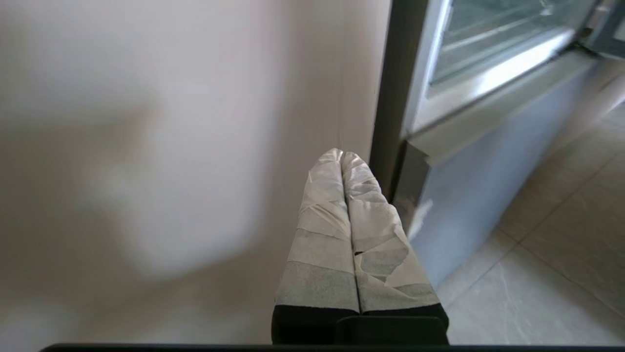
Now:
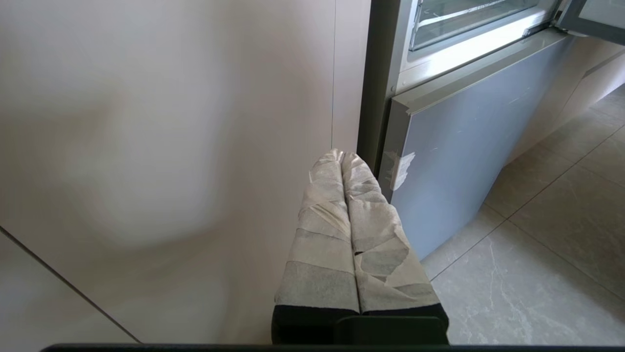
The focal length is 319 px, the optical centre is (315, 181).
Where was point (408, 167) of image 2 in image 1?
[425, 216]
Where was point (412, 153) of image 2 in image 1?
[429, 201]
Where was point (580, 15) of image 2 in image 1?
[615, 36]
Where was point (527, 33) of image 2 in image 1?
[553, 55]
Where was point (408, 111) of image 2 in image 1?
[427, 160]
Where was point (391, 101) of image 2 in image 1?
[407, 145]
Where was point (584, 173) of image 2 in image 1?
[598, 191]
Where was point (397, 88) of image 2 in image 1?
[413, 128]
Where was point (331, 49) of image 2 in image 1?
[336, 93]
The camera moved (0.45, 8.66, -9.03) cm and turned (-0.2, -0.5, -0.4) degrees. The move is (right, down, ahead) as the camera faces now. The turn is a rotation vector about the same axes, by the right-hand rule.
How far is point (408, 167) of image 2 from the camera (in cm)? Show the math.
Same point in image 1: (425, 216)
Lens distortion: small
With the camera's turn undone = (425, 216) rotated by (0.2, 0.5, 0.4) degrees = (428, 216)
Parallax in y = 216 - 167 = 49 px
Pixels from centre = 216 - 181 = 35 px
Depth = (focal length * move down - pixels from centre * move ahead) / parallax = (319 * 8.66 - 35 * (-9.03)) / 49 = (2762.54 - (-316.05)) / 49 = 3078.59 / 49 = 62.8 cm
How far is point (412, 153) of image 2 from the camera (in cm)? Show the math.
Same point in image 1: (429, 201)
Lens distortion: small
With the camera's turn undone = (429, 201) rotated by (0.2, 0.5, 0.4) degrees = (432, 201)
Parallax in y = 201 - 153 = 48 px
Pixels from centre = 201 - 181 = 20 px
Depth = (focal length * move down - pixels from centre * move ahead) / parallax = (319 * 8.66 - 20 * (-9.03)) / 48 = (2762.54 - (-180.6)) / 48 = 2943.14 / 48 = 61.3 cm
